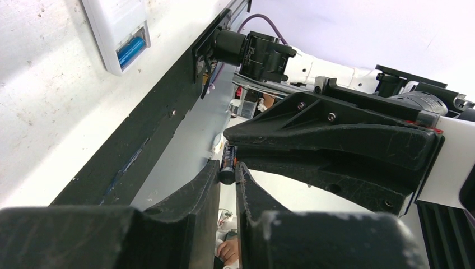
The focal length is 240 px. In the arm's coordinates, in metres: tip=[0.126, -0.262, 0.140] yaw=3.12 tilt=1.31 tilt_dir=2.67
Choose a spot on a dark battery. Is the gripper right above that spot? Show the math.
Dark battery: at (228, 162)
Spot straight below the gripper: (37, 106)
Error right in the image ≈ 0.001 m
Error up in the image ≈ 0.002 m
Image right, in the arm's axes = (cos(yaw), sin(yaw)) = (cos(3.12), sin(3.12)) = (-1.000, 0.022)
Image up, in the arm's axes = (-sin(yaw), cos(yaw)) = (-0.022, -1.000)
Move = error right · image right + error up · image up = 0.001 · (-1.000, 0.022) + 0.002 · (-0.022, -1.000) = (-0.001, -0.002) m
Goal = tip + move = (0.126, -0.262) + (-0.001, -0.002) = (0.125, -0.264) m
Length of the move = √((-0.001)² + (-0.002)²) = 0.002 m
Lined up (within 0.02 m)? 0.002 < 0.02, so yes
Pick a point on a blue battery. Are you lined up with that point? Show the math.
Blue battery: at (127, 52)
Spot straight below the gripper: (37, 106)
Error right in the image ≈ 0.074 m
Error up in the image ≈ -0.040 m (measured in the arm's xy plane; from this camera angle, the point appears above the landing spot)
Image right, in the arm's axes = (cos(yaw), sin(yaw)) = (cos(3.12), sin(3.12)) = (-1.000, 0.022)
Image up, in the arm's axes = (-sin(yaw), cos(yaw)) = (-0.022, -1.000)
Move = error right · image right + error up · image up = 0.074 · (-1.000, 0.022) + (-0.040) · (-0.022, -1.000) = (-0.073, 0.042) m
Goal = tip + move = (0.126, -0.262) + (-0.073, 0.042) = (0.053, -0.220) m
Length of the move = √((-0.073)² + 0.042²) = 0.084 m
Lined up (within 0.02 m)? 0.084 ≥ 0.02, so no
